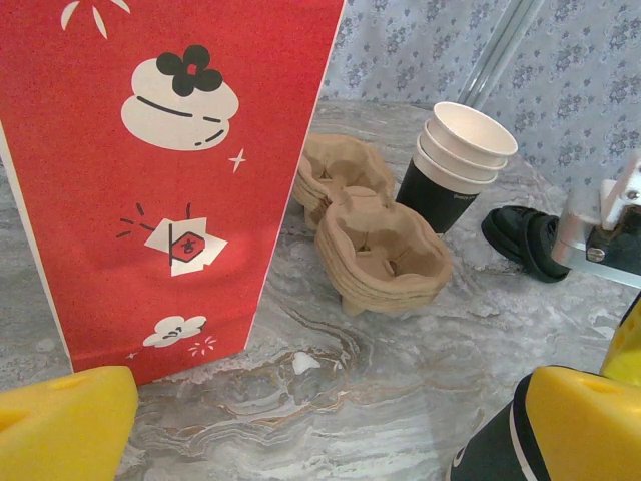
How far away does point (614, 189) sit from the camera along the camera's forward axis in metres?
0.157

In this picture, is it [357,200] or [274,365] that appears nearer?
[274,365]

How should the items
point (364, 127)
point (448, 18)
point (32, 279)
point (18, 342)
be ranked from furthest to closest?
point (448, 18) → point (364, 127) → point (32, 279) → point (18, 342)

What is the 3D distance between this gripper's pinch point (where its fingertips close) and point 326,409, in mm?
213

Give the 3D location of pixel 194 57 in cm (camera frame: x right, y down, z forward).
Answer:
(-4.4, -6.2, 13.2)

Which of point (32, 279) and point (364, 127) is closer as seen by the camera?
point (32, 279)

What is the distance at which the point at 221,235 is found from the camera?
19.7 cm

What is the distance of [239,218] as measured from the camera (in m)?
0.196

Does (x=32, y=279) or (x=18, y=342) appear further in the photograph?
(x=32, y=279)

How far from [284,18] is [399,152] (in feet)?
1.600

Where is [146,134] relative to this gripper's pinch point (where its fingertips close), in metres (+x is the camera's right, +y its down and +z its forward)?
(-0.066, -0.074, 0.049)

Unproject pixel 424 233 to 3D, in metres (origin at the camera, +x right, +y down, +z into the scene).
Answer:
(0.090, -0.006, 0.357)

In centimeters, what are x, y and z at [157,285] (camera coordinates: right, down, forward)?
(-8.5, 2.2, 19.7)

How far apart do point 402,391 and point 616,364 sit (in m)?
0.151

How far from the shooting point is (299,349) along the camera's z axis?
1.038ft

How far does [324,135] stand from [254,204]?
257mm

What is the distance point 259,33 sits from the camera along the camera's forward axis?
13.6 cm

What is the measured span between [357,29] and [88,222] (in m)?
0.602

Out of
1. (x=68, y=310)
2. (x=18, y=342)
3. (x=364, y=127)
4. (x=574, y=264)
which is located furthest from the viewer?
(x=364, y=127)

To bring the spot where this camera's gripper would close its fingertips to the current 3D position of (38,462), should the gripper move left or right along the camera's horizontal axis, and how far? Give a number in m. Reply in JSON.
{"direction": "left", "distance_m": 0.049}

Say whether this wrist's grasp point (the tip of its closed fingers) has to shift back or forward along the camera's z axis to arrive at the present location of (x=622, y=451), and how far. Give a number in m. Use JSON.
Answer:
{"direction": "back", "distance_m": 0.029}

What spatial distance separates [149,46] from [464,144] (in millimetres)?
287

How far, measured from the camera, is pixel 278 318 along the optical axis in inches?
13.03

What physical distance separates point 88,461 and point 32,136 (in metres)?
0.102

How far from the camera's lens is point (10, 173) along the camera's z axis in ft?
0.422

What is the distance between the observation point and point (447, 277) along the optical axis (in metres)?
0.326

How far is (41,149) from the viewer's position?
12.8 centimetres
